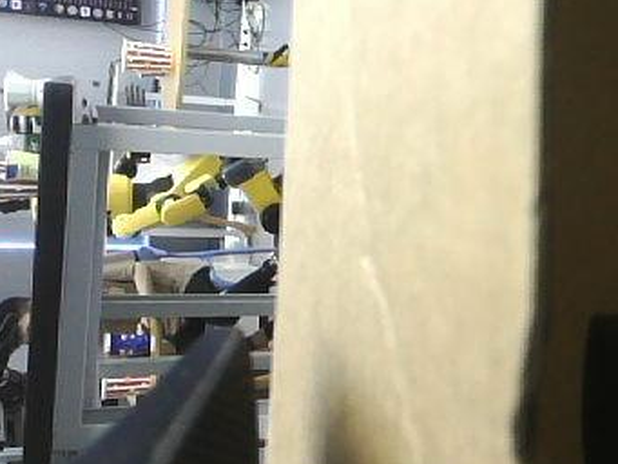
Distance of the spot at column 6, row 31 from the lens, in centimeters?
499.0 centimeters

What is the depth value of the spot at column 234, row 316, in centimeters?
322.7 centimeters

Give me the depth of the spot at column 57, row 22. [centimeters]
502.5 centimeters

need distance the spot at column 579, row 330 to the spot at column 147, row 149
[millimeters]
1570 millimeters

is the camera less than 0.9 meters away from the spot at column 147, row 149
Nope

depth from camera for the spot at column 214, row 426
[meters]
0.102 meters

